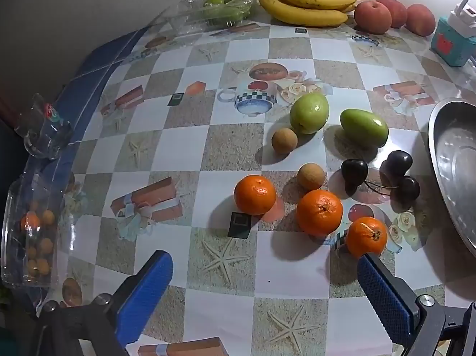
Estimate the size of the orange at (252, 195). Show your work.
True size ≈ 3.6 cm
Endpoints: (234, 195), (276, 195)
Size in pixels = 276 − 234 = 42 px
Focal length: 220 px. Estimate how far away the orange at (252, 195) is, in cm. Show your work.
Distance from the camera = focal length × true size / size in pixels = 220 × 3.6 / 42 = 18.9 cm
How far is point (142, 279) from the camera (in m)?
0.077
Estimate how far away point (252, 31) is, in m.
0.328
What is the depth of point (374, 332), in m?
0.154
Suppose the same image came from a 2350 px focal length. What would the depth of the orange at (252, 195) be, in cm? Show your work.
Distance from the camera = focal length × true size / size in pixels = 2350 × 3.6 / 42 = 201.4 cm
